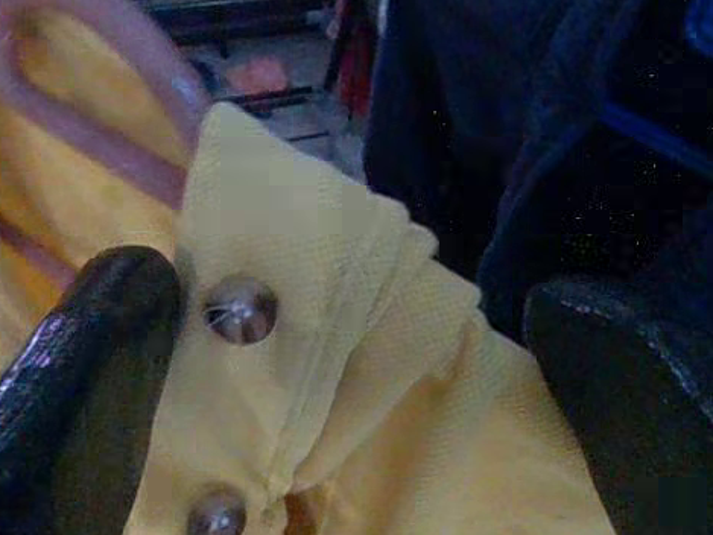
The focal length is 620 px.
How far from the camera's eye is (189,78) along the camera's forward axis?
103 millimetres

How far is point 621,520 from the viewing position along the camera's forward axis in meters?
0.084

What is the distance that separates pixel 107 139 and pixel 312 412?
0.205 ft

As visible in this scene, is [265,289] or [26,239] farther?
[26,239]

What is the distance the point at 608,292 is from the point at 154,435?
7.2 centimetres

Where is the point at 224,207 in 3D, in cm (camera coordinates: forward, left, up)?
(9.2, 2.0, 0.9)

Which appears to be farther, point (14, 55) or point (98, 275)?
point (14, 55)

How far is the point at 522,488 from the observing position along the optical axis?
9.8 cm

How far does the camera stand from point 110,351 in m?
0.069

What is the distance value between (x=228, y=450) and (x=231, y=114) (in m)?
0.054

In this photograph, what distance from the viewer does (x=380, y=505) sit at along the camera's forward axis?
0.104 m

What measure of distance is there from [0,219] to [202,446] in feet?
0.216

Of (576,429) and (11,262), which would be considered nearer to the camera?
(576,429)

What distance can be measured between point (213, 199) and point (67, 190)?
1.75 inches

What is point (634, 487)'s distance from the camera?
0.261 feet

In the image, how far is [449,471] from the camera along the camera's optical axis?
0.324ft

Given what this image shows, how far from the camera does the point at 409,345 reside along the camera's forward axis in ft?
0.313

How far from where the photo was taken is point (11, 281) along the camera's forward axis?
0.399 feet

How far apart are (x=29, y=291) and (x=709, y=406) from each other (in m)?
0.118

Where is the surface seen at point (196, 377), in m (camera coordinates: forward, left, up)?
(0.095, 0.025, -0.017)

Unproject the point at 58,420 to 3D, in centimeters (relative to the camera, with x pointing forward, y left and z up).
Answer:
(5.9, 2.9, -1.5)
